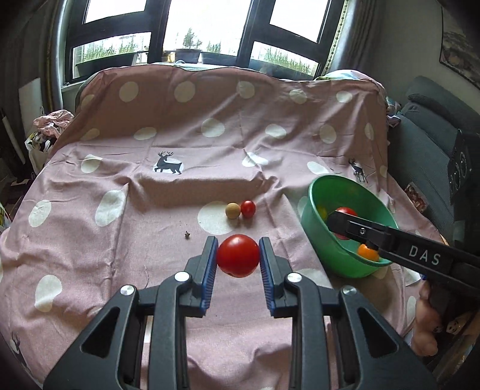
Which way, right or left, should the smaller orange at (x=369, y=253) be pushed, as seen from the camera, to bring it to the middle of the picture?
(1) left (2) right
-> (1)
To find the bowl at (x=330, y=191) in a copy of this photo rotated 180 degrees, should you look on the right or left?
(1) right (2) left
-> (2)
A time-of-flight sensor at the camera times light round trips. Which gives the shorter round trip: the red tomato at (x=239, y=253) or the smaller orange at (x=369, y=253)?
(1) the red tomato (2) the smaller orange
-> (1)
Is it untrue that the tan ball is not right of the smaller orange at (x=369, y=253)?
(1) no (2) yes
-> (1)
